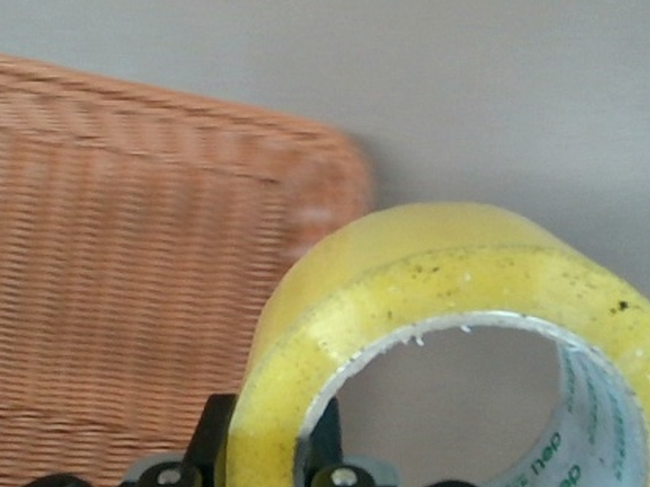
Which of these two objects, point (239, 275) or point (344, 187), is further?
point (239, 275)

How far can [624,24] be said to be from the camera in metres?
0.359

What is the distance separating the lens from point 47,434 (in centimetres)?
37.0

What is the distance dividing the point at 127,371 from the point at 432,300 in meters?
0.300

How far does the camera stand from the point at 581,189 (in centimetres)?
37.3

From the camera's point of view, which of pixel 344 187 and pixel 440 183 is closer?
pixel 344 187

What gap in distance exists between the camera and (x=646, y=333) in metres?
0.125

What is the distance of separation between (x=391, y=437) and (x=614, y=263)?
17.7cm

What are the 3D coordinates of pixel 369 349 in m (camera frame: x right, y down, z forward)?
(0.009, 0.022, 0.128)

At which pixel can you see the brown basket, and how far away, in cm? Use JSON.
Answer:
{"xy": [38, 248], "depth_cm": 36.6}

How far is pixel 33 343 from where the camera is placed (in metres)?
0.375

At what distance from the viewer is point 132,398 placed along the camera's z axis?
0.381 metres

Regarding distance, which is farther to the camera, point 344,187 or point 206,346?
point 206,346

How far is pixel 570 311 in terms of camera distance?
0.125 metres

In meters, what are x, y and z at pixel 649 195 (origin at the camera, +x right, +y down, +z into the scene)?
(0.198, -0.029, 0.375)

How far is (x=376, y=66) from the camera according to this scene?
359 millimetres

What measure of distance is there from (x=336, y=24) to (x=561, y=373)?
0.252m

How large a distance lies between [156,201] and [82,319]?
8.8 cm

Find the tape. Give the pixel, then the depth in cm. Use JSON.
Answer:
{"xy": [430, 280], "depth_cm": 12.4}
